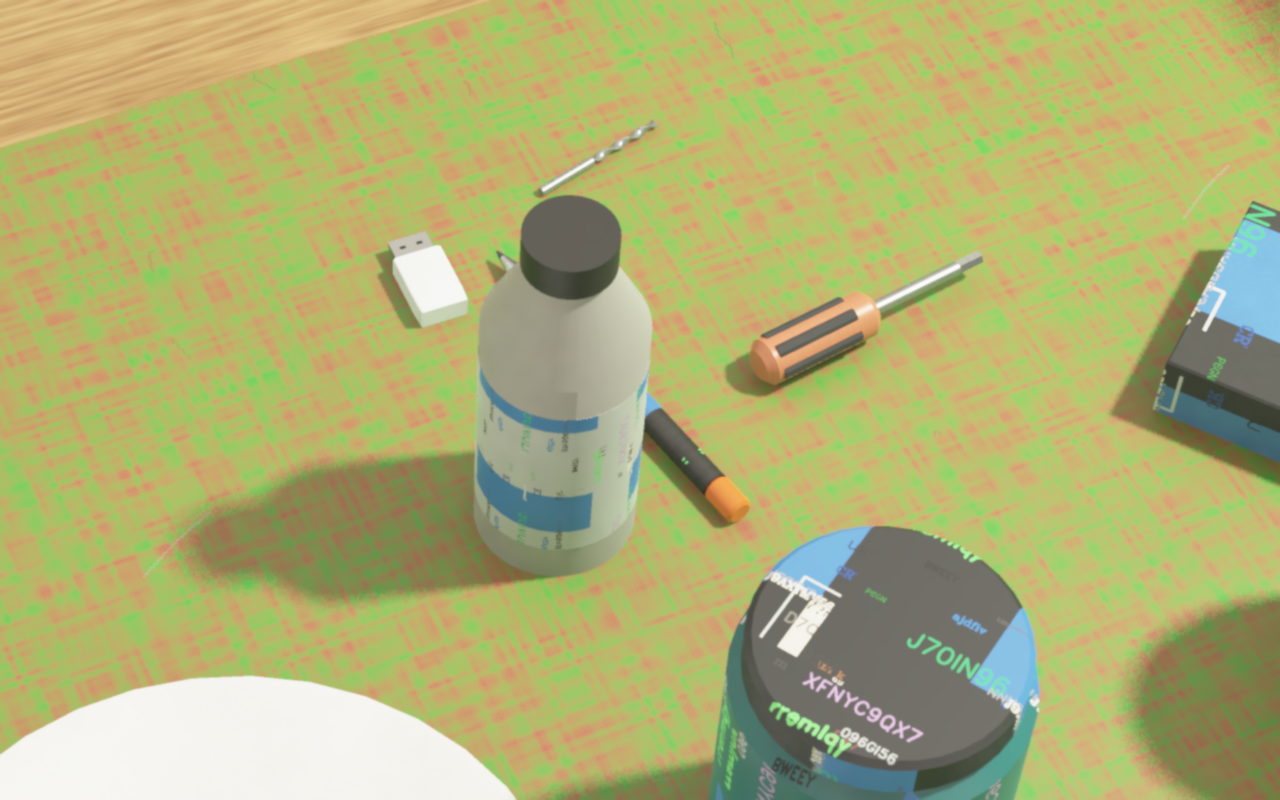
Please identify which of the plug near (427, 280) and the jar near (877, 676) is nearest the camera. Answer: The jar
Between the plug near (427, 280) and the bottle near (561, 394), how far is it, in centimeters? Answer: Approximately 15.2 cm
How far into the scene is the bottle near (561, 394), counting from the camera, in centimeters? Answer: Approximately 102.1 cm
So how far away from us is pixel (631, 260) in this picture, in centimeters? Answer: Approximately 118.0 cm
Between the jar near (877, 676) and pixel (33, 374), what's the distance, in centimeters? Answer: Approximately 34.7 cm
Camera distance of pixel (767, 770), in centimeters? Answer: Approximately 93.9 cm
